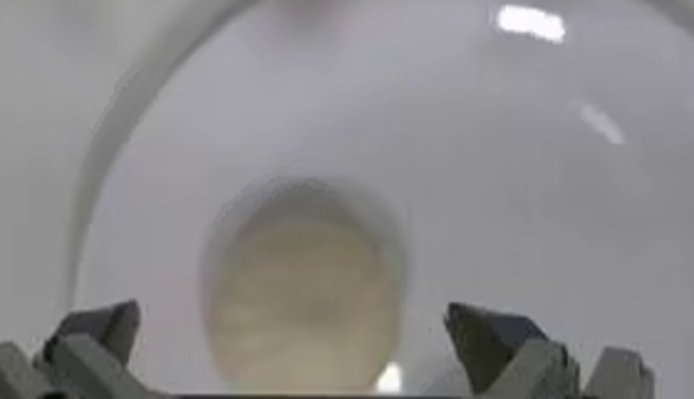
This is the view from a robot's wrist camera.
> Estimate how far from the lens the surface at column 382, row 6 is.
34.4 centimetres
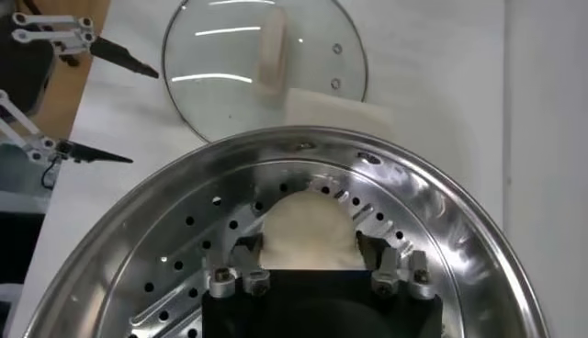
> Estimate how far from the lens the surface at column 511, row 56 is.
48.0 centimetres
